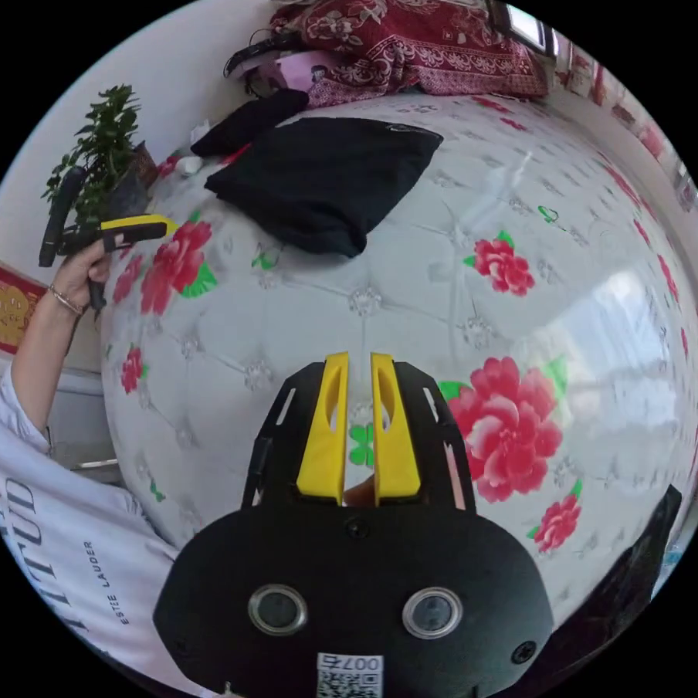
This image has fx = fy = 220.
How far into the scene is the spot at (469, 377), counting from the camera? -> The depth of the spot at (469, 377) is 0.180 m.
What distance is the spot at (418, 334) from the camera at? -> Relative to the camera, the spot at (418, 334) sits at a depth of 0.196 m.
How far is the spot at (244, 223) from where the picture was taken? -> From the lens, the spot at (244, 223) is about 0.274 m away.
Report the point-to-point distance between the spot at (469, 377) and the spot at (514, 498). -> The Euclidean distance from the spot at (469, 377) to the spot at (514, 498) measures 0.136 m.
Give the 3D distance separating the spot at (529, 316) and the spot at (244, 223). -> A string stretched from the spot at (529, 316) to the spot at (244, 223) would measure 0.391 m.
